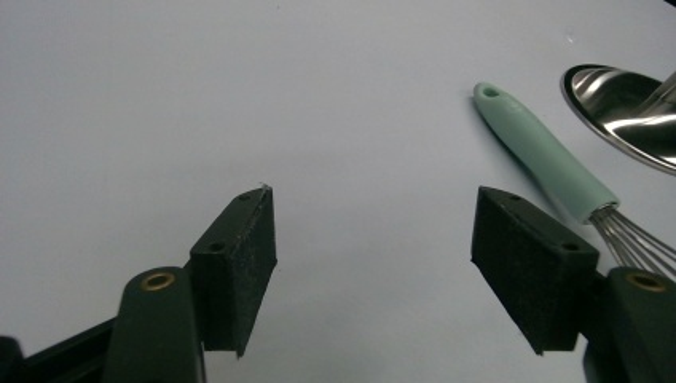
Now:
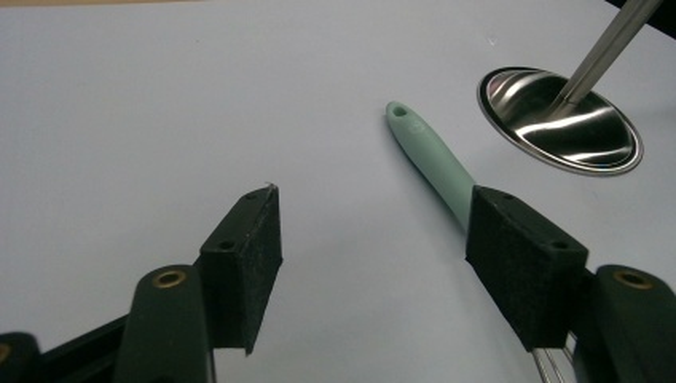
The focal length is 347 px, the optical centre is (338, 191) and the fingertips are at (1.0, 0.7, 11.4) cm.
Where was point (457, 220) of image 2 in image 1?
[553, 205]
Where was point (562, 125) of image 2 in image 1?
[657, 122]
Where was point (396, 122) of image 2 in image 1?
[486, 102]
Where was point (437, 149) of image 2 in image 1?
[536, 130]
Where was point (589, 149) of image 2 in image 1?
out of view
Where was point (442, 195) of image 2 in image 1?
[539, 179]
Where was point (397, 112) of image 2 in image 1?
[488, 93]
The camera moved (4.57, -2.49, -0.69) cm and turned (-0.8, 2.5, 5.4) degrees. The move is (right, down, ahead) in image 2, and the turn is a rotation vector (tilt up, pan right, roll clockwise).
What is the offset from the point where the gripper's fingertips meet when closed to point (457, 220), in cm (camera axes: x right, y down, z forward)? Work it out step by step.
Same point in image 1: (553, 205)
Lens distortion: small
With the camera's turn undone = (553, 205) rotated by (0.8, -2.5, -5.4) degrees = (533, 181)
Disparity in x = 533 - 457 = 76 px
Pixels from centre = 533 - 338 = 195 px
Depth = (focal length * move right - pixels from centre * move ahead) / disparity = (347 * 4.57 - 195 * (-0.69)) / 76 = (1585.79 - (-134.55)) / 76 = 1720.34 / 76 = 22.6 cm
Right of the camera = (x - centre x) * depth / focal length = (457 - 338) * 22.6 / 347 = 7.8 cm
Down from the camera = (y - centre y) * depth / focal length = (220 - 191) * 22.6 / 347 = 1.9 cm
From the fingertips = (right, down, depth) - fingertips = (7.8, 1.9, 22.6) - (1.0, 0.7, 11.4) = (6.8, 1.2, 11.2) cm
Between the fingers? no
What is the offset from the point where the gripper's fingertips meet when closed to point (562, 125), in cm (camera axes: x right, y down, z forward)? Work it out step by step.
Same point in image 1: (657, 122)
Lens distortion: small
With the camera's turn undone = (657, 122) rotated by (0.8, -2.5, -5.4) degrees = (623, 92)
Disparity in x = 623 - 562 = 61 px
Pixels from centre = 623 - 338 = 285 px
Depth = (focal length * move right - pixels from centre * move ahead) / disparity = (347 * 4.57 - 285 * (-0.69)) / 61 = (1585.79 - (-196.65)) / 61 = 1782.44 / 61 = 29.2 cm
Right of the camera ≈ 19.0 cm
Down from the camera ≈ -5.7 cm
From the fingertips = (right, down, depth) - fingertips = (19.0, -5.7, 29.2) - (1.0, 0.7, 11.4) = (18.0, -6.4, 17.8) cm
Between the fingers? no
